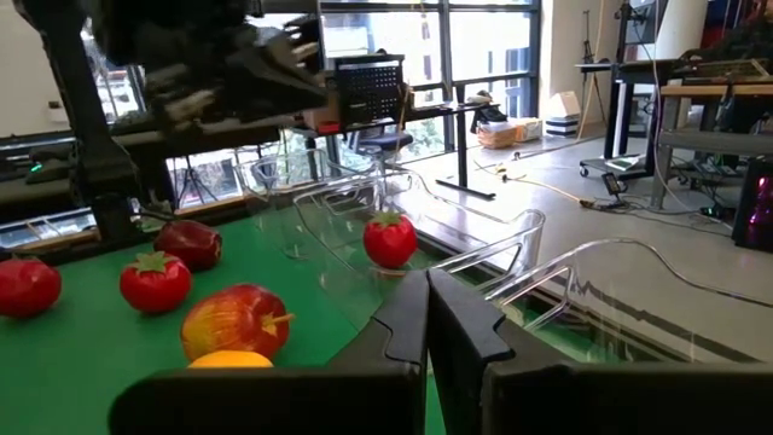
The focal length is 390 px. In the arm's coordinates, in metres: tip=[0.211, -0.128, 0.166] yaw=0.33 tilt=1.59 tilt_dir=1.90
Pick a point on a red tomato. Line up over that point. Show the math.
Red tomato: at (157, 277)
Spot straight below the gripper: below the image
Gap right in the image ≈ -0.281 m
Gap up in the image ≈ 0.285 m
Image right, in the arm's axes = (cos(yaw), sin(yaw)) = (cos(0.33), sin(0.33)) = (0.946, 0.324)
Image up, in the arm's axes = (-sin(yaw), cos(yaw)) = (-0.324, 0.946)
Move = gap right × image right + gap up × image up = -0.281 × (0.946, 0.324) + 0.285 × (-0.324, 0.946) = (-0.358, 0.179) m
Goal = tip + move = (0.211, -0.128) + (-0.358, 0.179) = (-0.147, 0.051) m
Length of the move = √((-0.358)² + 0.179²) = 0.400 m
Lined up before the move (within 0.02 m)? 0.400 ≥ 0.02, so no
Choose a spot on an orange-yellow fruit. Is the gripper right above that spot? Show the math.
Orange-yellow fruit: at (224, 358)
Spot straight below the gripper: below the image
Gap right in the image ≈ -0.140 m
Gap up in the image ≈ 0.130 m
Image right, in the arm's axes = (cos(yaw), sin(yaw)) = (cos(0.33), sin(0.33)) = (0.946, 0.324)
Image up, in the arm's axes = (-sin(yaw), cos(yaw)) = (-0.324, 0.946)
Move = gap right × image right + gap up × image up = -0.140 × (0.946, 0.324) + 0.130 × (-0.324, 0.946) = (-0.175, 0.078) m
Goal = tip + move = (0.211, -0.128) + (-0.175, 0.078) = (0.036, -0.050) m
Length of the move = √((-0.175)² + 0.078²) = 0.192 m
Lined up (within 0.02 m)? 0.192 ≥ 0.02, so no
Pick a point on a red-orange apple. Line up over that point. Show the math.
Red-orange apple: at (237, 320)
Spot straight below the gripper: below the image
Gap right in the image ≈ -0.145 m
Gap up in the image ≈ 0.170 m
Image right, in the arm's axes = (cos(yaw), sin(yaw)) = (cos(0.33), sin(0.33)) = (0.946, 0.324)
Image up, in the arm's axes = (-sin(yaw), cos(yaw)) = (-0.324, 0.946)
Move = gap right × image right + gap up × image up = -0.145 × (0.946, 0.324) + 0.170 × (-0.324, 0.946) = (-0.192, 0.114) m
Goal = tip + move = (0.211, -0.128) + (-0.192, 0.114) = (0.019, -0.014) m
Length of the move = √((-0.192)² + 0.114²) = 0.223 m
Lined up before the move (within 0.02 m)? 0.223 ≥ 0.02, so no
